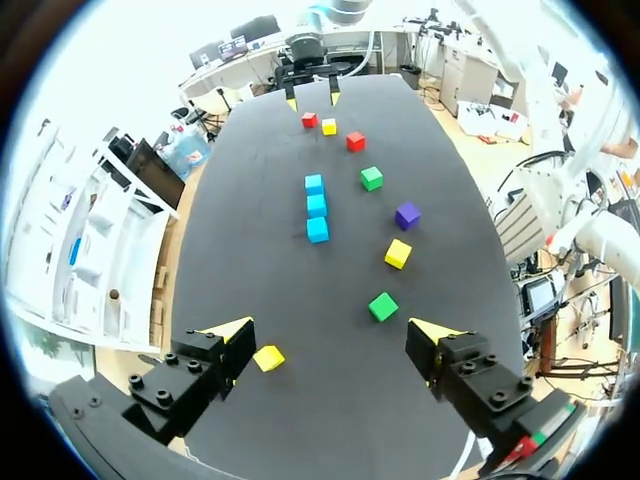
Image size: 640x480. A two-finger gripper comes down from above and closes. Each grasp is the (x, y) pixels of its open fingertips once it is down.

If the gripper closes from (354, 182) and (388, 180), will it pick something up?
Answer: Yes

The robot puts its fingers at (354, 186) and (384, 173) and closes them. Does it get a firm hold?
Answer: Yes

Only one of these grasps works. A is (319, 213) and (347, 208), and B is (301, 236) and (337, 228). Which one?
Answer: B

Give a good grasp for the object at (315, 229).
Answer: [[305, 235], [334, 229]]

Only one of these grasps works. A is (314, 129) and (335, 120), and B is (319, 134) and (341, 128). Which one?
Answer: B

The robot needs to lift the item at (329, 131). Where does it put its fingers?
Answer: [[320, 130], [340, 128]]

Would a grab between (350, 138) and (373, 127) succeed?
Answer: No

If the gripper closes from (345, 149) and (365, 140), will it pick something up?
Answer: Yes

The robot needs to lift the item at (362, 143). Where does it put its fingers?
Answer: [[342, 151], [368, 138]]

